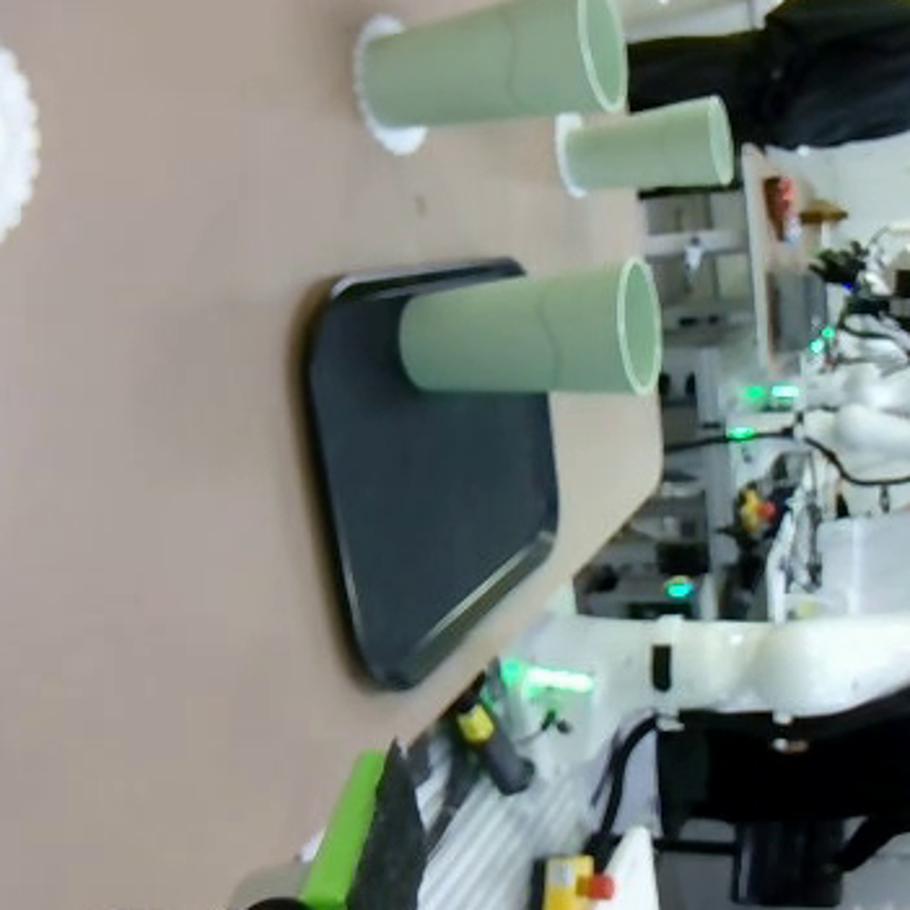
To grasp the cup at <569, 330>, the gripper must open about 7.1 cm.
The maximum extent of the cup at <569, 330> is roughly 17.5 cm.
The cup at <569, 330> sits 57.1 cm from the camera.
